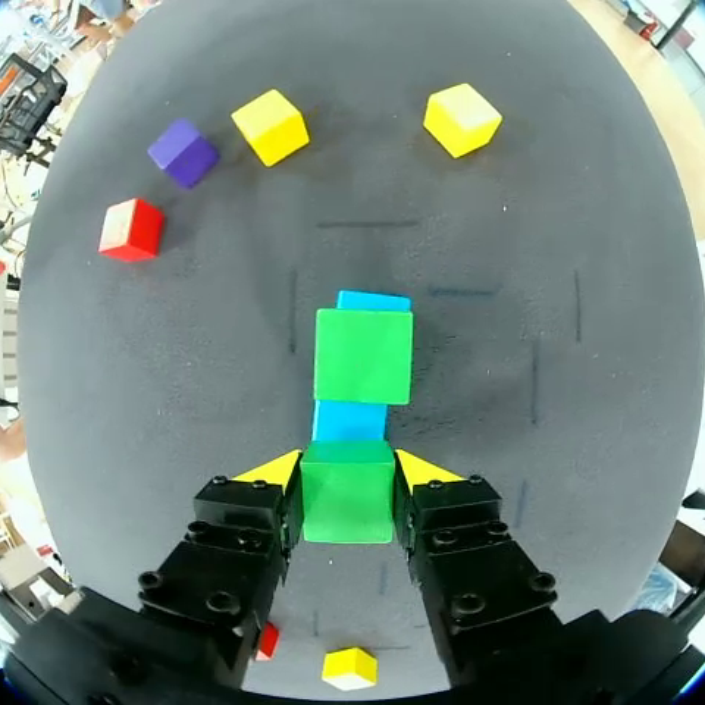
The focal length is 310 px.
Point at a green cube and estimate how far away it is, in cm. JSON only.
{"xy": [364, 345], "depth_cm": 9.6}
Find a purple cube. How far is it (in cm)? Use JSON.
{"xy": [181, 153], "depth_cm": 13.4}
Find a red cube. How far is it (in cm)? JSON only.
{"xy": [132, 221], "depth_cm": 13.4}
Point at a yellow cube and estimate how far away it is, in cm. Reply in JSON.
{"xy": [272, 125], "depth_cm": 13.0}
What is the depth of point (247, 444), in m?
0.158
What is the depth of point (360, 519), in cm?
9.1
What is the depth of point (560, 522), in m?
0.146
